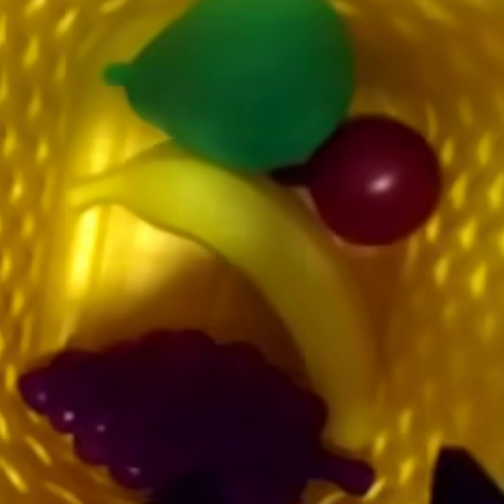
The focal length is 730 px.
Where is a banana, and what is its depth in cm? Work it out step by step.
Pixel: (266, 240)
Endpoints: (139, 157), (375, 374)
Apparent size = √((375 − 139)² + (374 − 157)²) = 321 px
True size ≈ 11.3 cm
Depth = focal length × true size / apparent size = 730 × 11.3 / 321 = 25.7 cm
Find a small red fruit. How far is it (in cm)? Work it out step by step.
Pixel: (375, 180)
Endpoints: (322, 219), (426, 142)
Apparent size = √((426 − 322)² + (219 − 142)²) = 129 px
True size ≈ 4.4 cm
Depth = focal length × true size / apparent size = 730 × 4.4 / 129 = 24.9 cm
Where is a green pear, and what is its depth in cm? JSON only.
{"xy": [238, 66], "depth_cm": 20.7}
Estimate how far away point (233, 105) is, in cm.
21.3
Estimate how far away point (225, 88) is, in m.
0.212
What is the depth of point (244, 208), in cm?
23.8
